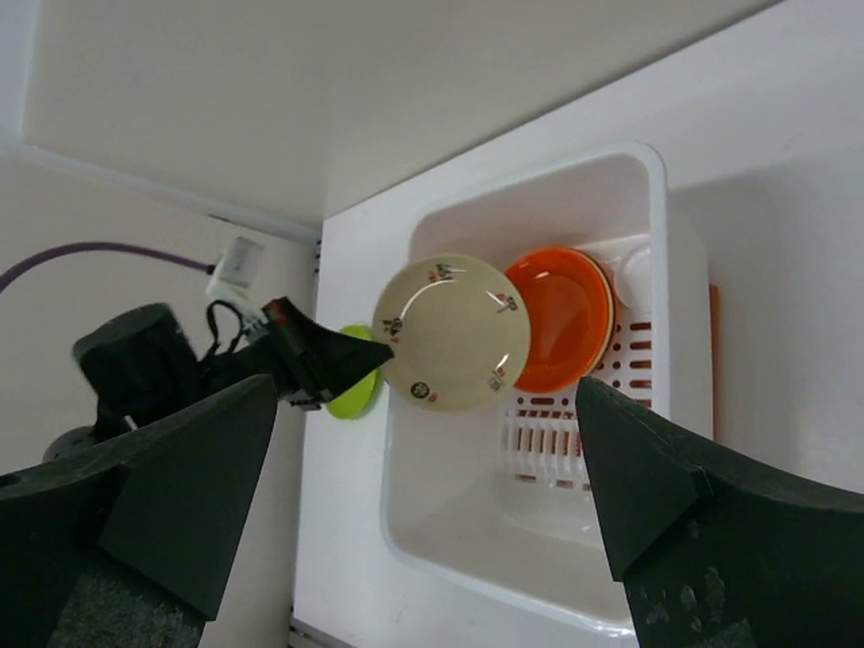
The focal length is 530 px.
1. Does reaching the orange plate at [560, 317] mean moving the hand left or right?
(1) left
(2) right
(2) right
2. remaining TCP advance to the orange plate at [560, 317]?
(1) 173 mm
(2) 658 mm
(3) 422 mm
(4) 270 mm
(4) 270 mm
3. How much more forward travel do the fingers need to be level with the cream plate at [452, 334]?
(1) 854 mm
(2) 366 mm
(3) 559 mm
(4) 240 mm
(4) 240 mm
